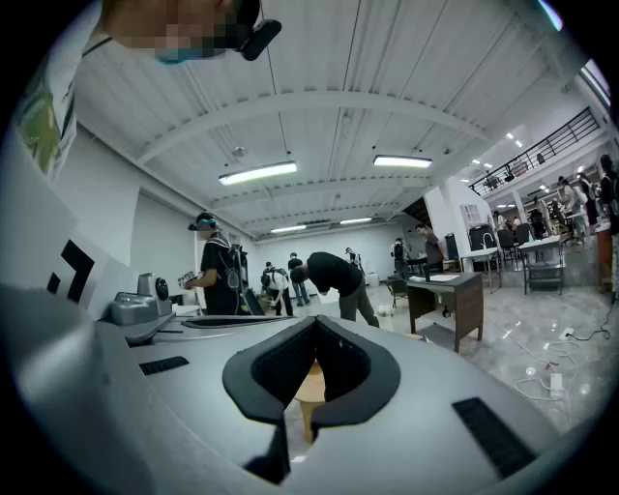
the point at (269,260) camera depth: 15.8 ft.
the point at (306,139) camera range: 5.9 ft.
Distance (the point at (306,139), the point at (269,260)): 12.8 ft.
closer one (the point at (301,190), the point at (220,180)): The point at (220,180).
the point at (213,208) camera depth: 9.3 ft.
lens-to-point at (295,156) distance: 6.9 ft.
